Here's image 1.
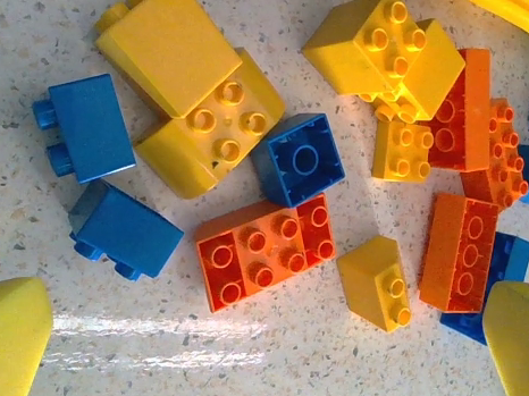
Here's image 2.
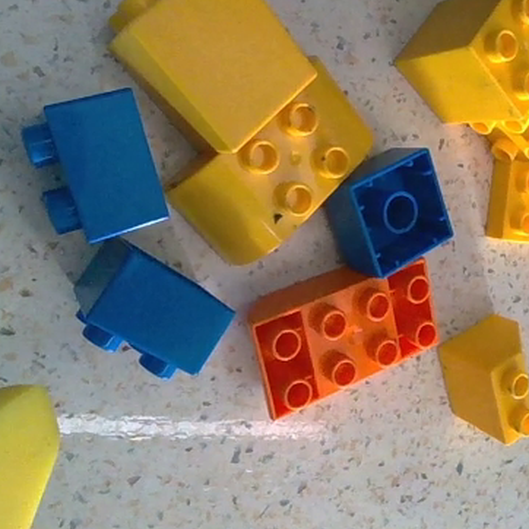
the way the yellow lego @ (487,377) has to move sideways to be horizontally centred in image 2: left.
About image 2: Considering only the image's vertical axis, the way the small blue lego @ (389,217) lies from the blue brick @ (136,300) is up.
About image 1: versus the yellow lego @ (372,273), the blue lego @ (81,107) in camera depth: closer
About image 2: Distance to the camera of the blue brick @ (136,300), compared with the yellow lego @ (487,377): closer.
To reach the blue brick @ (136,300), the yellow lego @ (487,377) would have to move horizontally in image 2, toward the left.
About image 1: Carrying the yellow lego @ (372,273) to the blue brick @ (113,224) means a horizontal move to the left in the frame.
